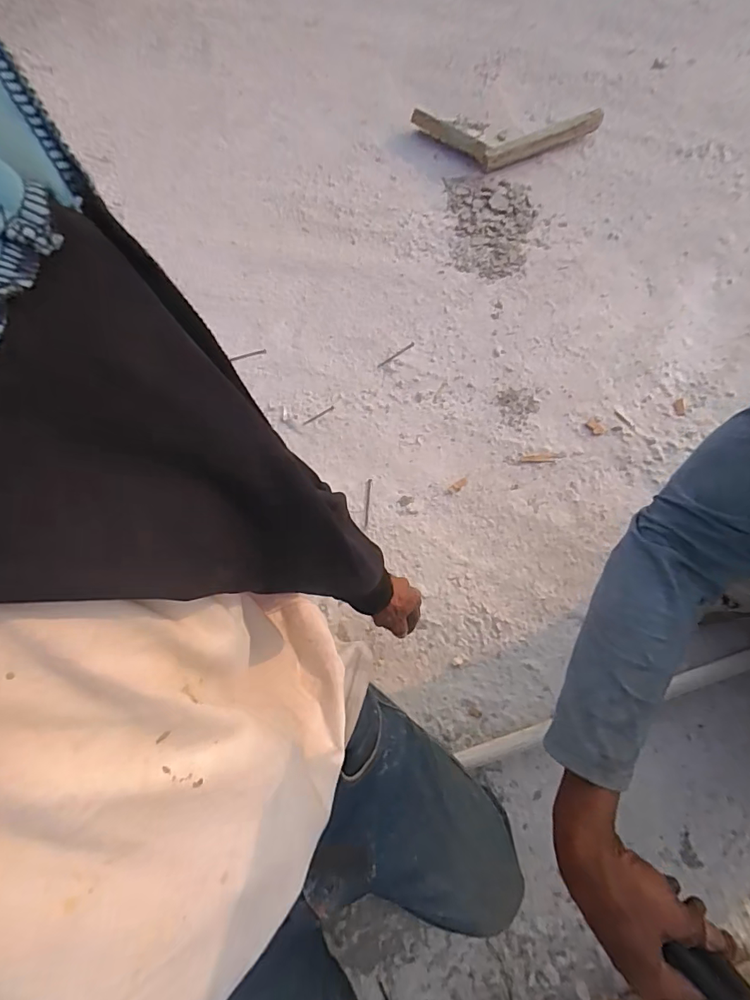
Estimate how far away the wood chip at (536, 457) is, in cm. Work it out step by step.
Opposite edges: (519, 459), (557, 456)
Real size ≈ 7.9 cm
Size in pixels = sqrt((557 - 519)^2 + (459 - 456)^2) = 38 px
Focal length ≈ 470 px
Distance from the camera = focal length * real size / size in pixels = 470 * 7.9 / 38 = 97.7 cm
